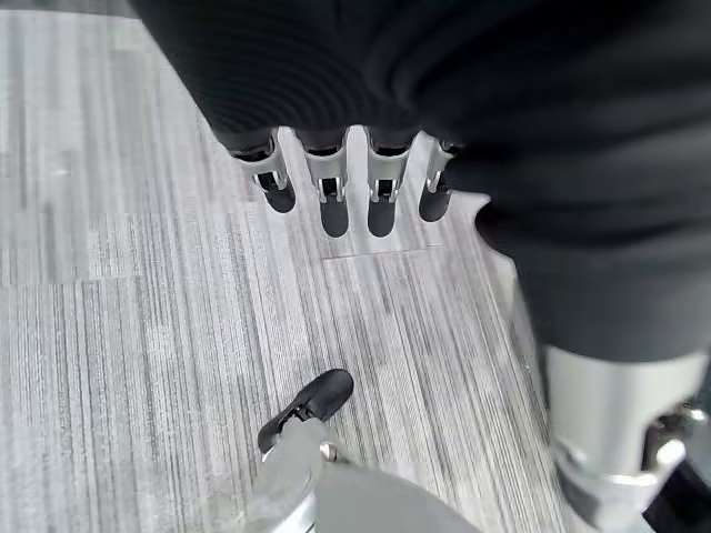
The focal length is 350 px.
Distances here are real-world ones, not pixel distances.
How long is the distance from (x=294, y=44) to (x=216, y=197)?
589 mm

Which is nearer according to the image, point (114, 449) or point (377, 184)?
point (377, 184)

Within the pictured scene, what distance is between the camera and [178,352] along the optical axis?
20.33 inches

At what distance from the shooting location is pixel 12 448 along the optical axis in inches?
16.92

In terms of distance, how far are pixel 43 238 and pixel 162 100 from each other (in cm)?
29.6

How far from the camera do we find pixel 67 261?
0.50 metres

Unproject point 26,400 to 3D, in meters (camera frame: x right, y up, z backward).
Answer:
(-0.439, -0.148, -0.447)

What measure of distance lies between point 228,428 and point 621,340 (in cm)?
54.1

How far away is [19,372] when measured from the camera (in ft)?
1.48

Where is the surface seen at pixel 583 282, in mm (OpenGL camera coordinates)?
(44, 1, -69)

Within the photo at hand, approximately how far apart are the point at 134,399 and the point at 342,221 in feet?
1.55

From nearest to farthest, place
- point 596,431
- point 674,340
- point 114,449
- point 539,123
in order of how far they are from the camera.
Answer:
point 539,123 → point 674,340 → point 596,431 → point 114,449

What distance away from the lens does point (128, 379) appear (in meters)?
0.49

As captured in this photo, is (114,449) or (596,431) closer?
(596,431)

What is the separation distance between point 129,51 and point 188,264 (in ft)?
1.32

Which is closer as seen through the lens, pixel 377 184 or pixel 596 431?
pixel 596 431

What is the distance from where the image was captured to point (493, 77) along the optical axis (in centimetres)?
5.3

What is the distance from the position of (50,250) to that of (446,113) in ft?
2.09

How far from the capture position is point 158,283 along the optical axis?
0.53 meters

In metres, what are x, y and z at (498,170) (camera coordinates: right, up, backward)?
(0.025, 0.021, -0.063)

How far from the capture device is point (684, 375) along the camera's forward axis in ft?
0.28

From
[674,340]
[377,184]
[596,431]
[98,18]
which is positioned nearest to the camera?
[674,340]

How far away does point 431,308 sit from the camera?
67.2 centimetres
